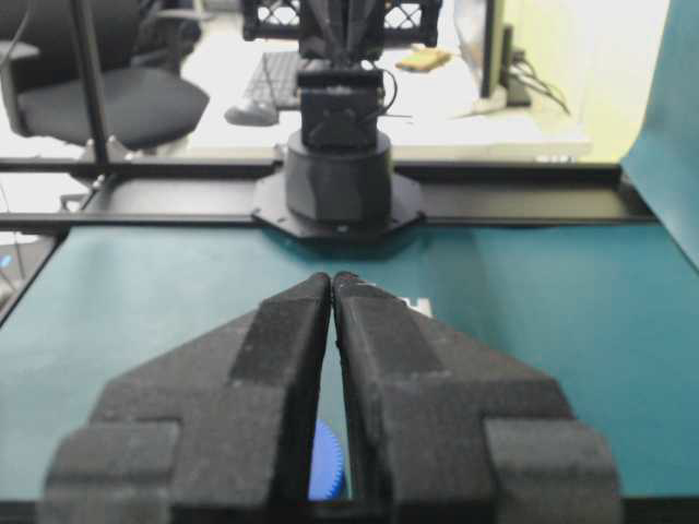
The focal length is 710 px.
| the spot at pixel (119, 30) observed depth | 181 centimeters. |
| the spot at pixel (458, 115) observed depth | 113 centimeters. |
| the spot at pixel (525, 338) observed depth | 57 centimeters. |
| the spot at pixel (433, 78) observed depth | 131 centimeters. |
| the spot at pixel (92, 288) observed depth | 63 centimeters. |
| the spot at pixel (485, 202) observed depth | 78 centimeters. |
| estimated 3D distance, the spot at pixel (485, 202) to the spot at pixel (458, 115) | 39 centimeters. |
